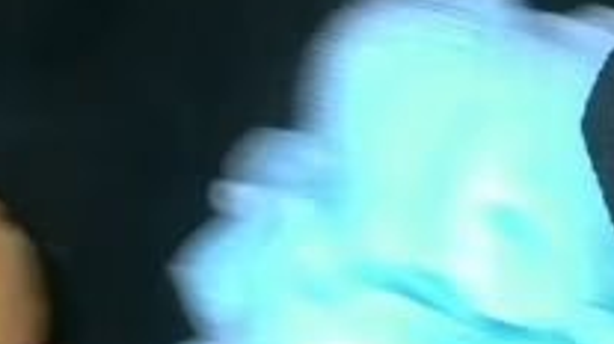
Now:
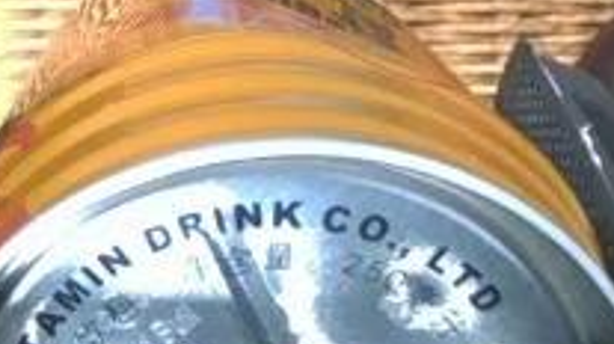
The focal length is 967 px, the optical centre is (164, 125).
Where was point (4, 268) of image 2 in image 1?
moved
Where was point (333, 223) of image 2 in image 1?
out of view
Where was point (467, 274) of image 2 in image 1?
out of view
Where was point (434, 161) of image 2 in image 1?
moved
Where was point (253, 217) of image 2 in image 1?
out of view
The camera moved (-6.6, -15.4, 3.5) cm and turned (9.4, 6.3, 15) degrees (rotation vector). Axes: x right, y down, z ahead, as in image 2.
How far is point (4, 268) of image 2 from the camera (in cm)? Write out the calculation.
Match in image 1: it moved, so can't triangulate
Depth ≈ 7.9 cm
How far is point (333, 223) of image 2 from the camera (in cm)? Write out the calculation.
Match in image 1: out of view, so can't triangulate
Depth ≈ 7.9 cm
